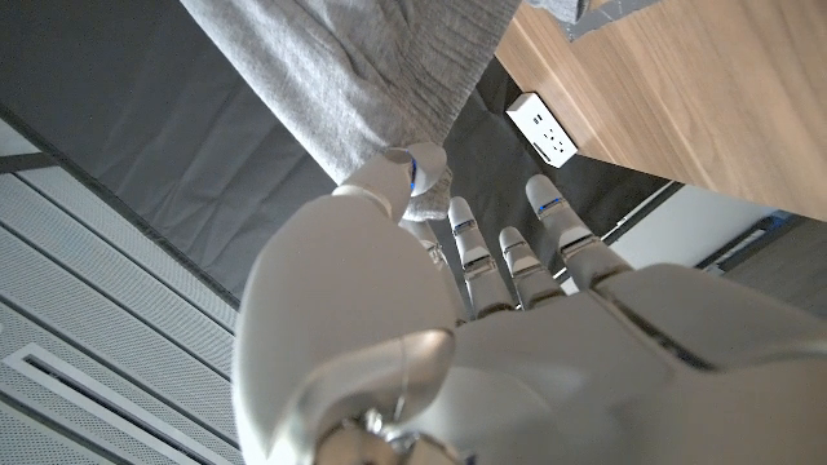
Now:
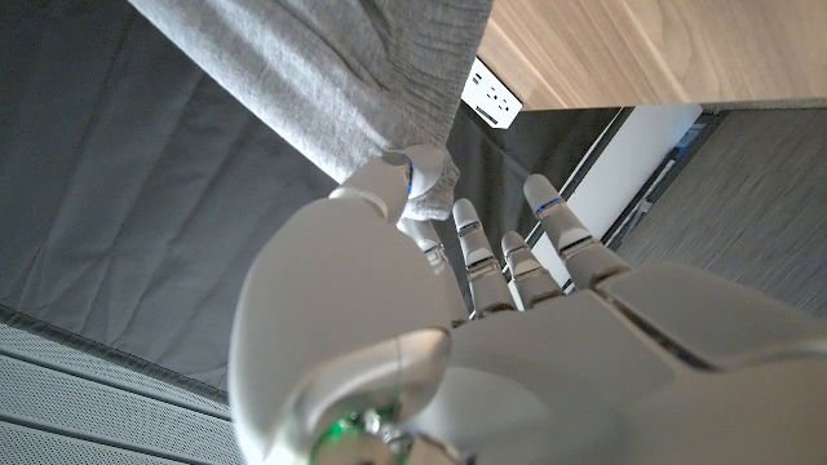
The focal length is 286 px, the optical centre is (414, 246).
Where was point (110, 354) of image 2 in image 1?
[201, 275]
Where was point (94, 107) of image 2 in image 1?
[233, 90]
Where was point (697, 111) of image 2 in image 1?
hidden
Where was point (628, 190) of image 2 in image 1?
[699, 249]
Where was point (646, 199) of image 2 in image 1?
[718, 265]
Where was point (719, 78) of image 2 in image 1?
[738, 179]
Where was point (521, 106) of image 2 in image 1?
[576, 150]
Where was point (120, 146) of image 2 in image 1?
[243, 121]
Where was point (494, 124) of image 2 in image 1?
[547, 161]
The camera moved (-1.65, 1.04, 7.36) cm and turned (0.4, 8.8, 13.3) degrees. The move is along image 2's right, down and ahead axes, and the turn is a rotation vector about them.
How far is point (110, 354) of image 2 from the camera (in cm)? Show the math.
Same point in image 1: (201, 275)
Lens distortion: small, but non-square pixels can throw off triangulation
Depth by eye ~ 55.8 cm
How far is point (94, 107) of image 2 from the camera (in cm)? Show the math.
Same point in image 1: (233, 90)
Lens distortion: small, but non-square pixels can throw off triangulation
Depth by eye ~ 44.4 cm
